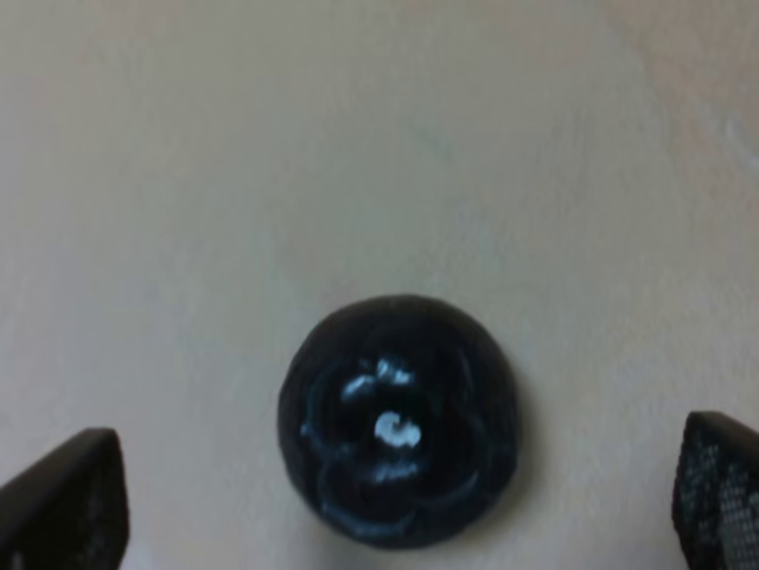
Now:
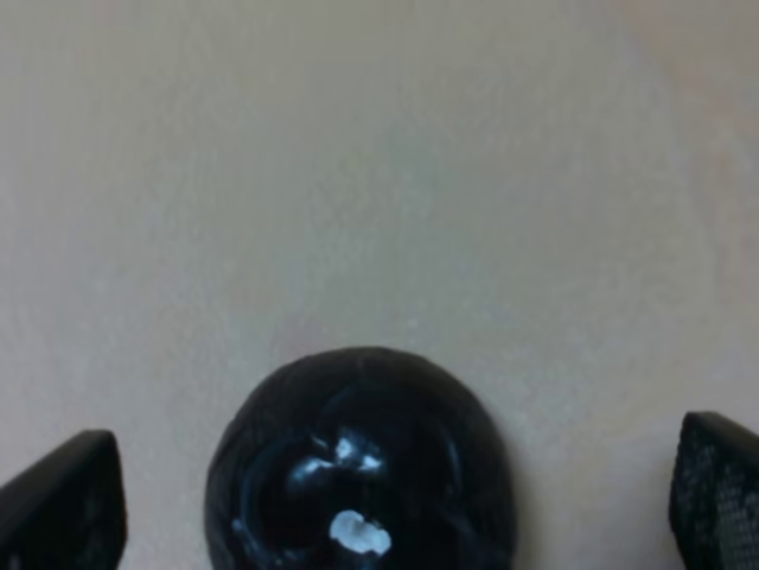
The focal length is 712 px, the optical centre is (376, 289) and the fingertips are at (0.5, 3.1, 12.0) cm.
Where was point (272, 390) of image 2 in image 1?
[324, 329]
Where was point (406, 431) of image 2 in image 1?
[429, 351]
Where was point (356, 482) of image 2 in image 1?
[393, 391]
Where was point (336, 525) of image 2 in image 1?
[379, 424]
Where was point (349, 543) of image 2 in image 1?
[389, 438]
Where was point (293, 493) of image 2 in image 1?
[346, 402]
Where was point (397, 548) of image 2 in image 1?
[426, 439]
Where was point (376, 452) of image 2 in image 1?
[407, 367]
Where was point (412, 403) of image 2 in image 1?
[433, 330]
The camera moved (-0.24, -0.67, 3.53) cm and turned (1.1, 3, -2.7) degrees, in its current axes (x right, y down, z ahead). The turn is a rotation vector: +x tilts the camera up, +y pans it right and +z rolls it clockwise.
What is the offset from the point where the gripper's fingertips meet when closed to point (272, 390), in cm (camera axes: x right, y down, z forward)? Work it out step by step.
Same point in image 1: (324, 329)
Lens distortion: small
Without the rotation = (324, 329) rotated by (-1.1, -3, 2.7) degrees = (284, 340)
Disparity in y = 340 - 390 = -50 px
Pixels from centre = 340 - 289 = 51 px
Depth = (focal length * move down - pixels from centre * move ahead) / disparity = (712 * (-0.67) - 51 * 3.53) / (-50) = (-477.04 - 180.03) / (-50) = -657.07 / (-50) = 13.1 cm
Right of the camera = (x - centre x) * depth / focal length = (272 - 376) * 13.1 / 712 = -1.9 cm
Down from the camera = (y - centre y) * depth / focal length = (390 - 289) * 13.1 / 712 = 1.9 cm
From the fingertips = (right, down, depth) - fingertips = (-1.9, 1.9, 13.1) - (0.5, 3.1, 12.0) = (-2.4, -1.2, 1.1) cm
Between the fingers? no
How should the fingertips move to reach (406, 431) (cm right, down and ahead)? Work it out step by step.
Same point in image 1: (429, 351)
Lens distortion: small
Without the rotation = (429, 351) rotated by (-1.1, -3, 2.7) degrees = (388, 366)
Disparity in y = 366 - 431 = -65 px
Pixels from centre = 366 - 289 = 77 px
Depth = (focal length * move down - pixels from centre * move ahead) / disparity = (712 * (-0.67) - 77 * 3.53) / (-65) = (-477.04 - 271.81) / (-65) = -748.85 / (-65) = 11.5 cm
Right of the camera = (x - centre x) * depth / focal length = (406 - 376) * 11.5 / 712 = 0.5 cm
Down from the camera = (y - centre y) * depth / focal length = (431 - 289) * 11.5 / 712 = 2.3 cm
From the fingertips = (right, down, depth) - fingertips = (0.5, 2.3, 11.5) - (0.5, 3.1, 12.0) = (0.0, -0.8, -0.5) cm
Between the fingers? yes
